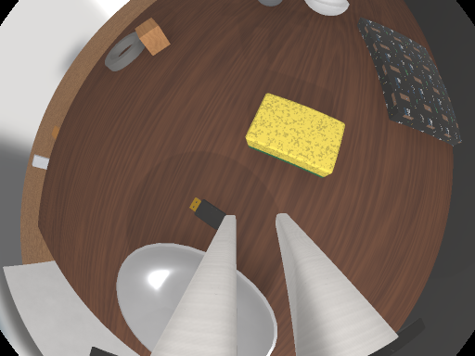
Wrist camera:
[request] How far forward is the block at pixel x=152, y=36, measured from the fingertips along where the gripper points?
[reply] 0.244 meters.
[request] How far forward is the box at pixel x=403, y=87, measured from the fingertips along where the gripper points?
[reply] 0.118 meters.
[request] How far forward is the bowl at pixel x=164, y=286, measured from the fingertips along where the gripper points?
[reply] 0.026 meters.
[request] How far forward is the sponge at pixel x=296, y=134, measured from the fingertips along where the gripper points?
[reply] 0.090 meters.
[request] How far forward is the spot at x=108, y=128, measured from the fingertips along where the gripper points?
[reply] 0.190 meters.
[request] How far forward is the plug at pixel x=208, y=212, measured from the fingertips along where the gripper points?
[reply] 0.076 meters.
